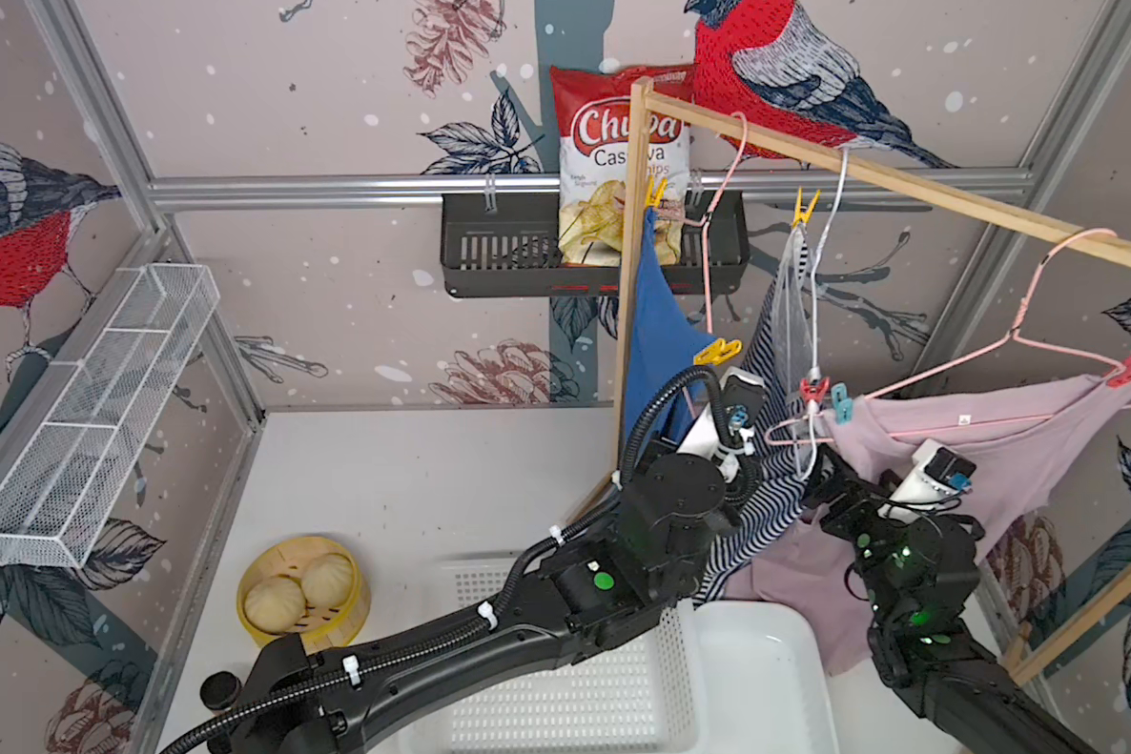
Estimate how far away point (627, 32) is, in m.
0.84
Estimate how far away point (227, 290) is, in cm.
107.3
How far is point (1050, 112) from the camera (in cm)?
88.4
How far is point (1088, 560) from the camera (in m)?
0.89
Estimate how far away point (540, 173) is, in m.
0.98
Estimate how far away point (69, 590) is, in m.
0.82
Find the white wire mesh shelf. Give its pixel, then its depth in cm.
(46, 509), 70.8 cm
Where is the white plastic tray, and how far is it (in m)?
(761, 722), 0.879 m
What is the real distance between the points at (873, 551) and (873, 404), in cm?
15.3
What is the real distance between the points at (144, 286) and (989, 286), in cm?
120.7
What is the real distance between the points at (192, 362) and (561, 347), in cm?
60.3
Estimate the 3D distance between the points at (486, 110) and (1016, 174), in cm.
72.0
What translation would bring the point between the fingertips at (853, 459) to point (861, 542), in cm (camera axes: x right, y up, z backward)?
-3.1, -8.7, 9.0
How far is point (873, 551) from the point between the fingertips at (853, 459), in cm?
14.2
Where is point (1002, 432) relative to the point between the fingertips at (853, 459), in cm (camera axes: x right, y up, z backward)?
10.6, 2.7, 10.5
